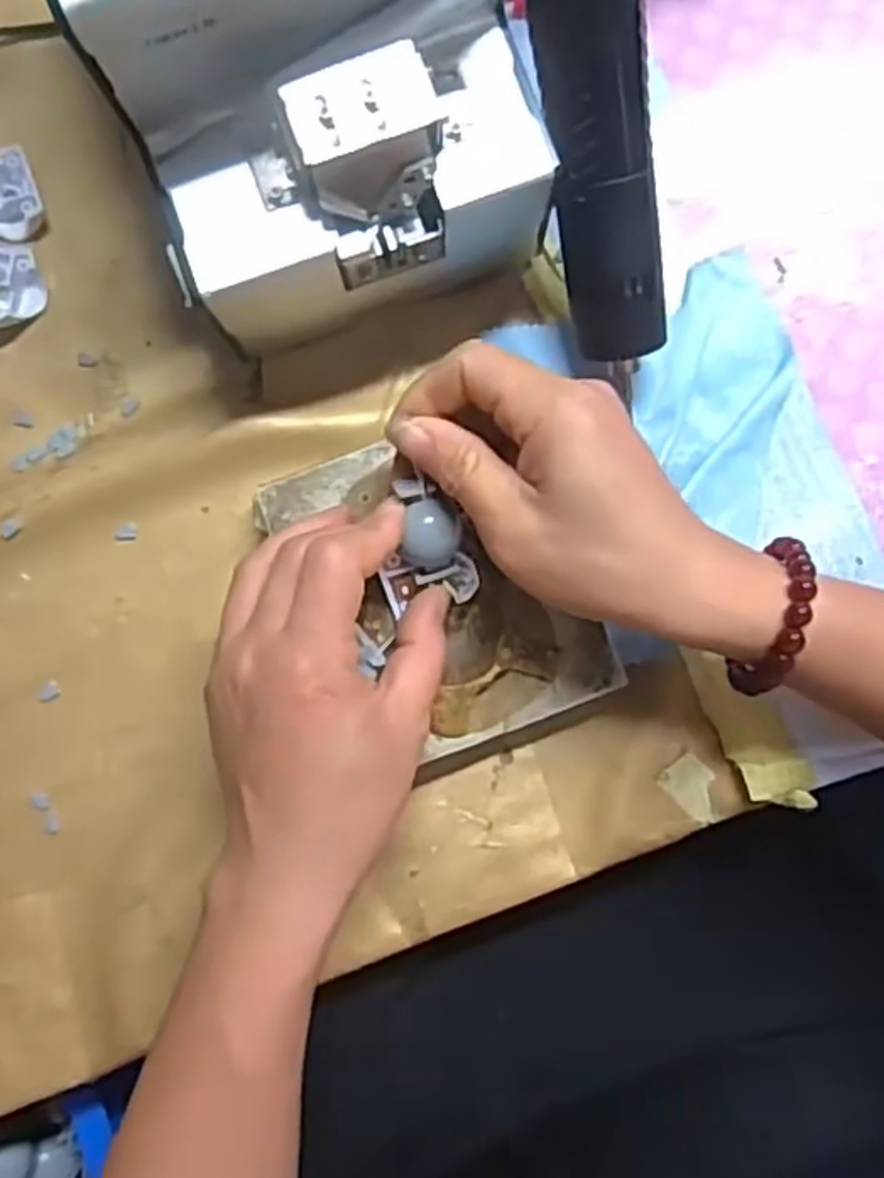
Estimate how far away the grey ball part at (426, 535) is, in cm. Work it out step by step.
Edges: (426, 496), (426, 574)
Physical span ≈ 2.6 cm
Apparent span = 574 − 496 = 78 px
Focal length ≈ 950 px
Depth = focal length × physical span ÷ apparent span = 950 × 2.6 ÷ 78 = 31.7 cm
